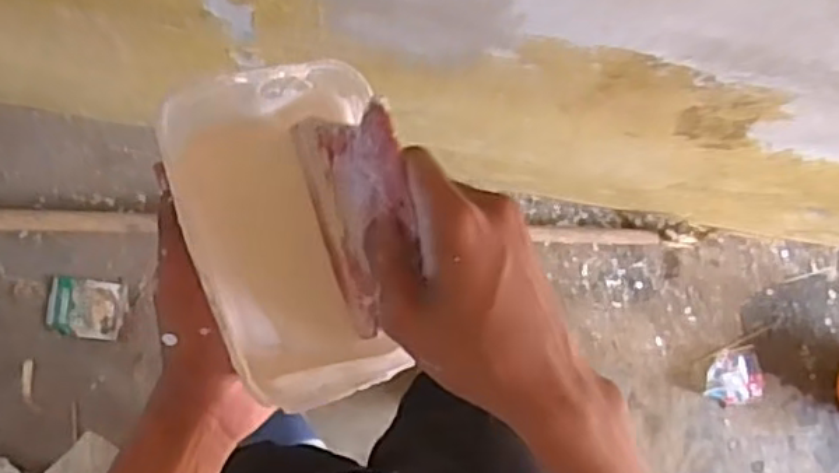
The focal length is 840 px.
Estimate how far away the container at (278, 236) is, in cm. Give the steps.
Endpoints: (256, 68), (309, 408)
Physical size: about 18.0 cm
Apparent size = sqrt((309 - 256)^2 + (408 - 68)^2) = 344 px
Depth = focal length * physical size / apparent size = 840 * 18.0 / 344 = 44.0 cm
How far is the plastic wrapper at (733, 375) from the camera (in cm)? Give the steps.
Endpoints: (705, 377), (763, 377)
Physical size: about 10.5 cm
Apparent size = 763 - 705 = 58 px
Depth = focal length * physical size / apparent size = 840 * 10.5 / 58 = 152.1 cm
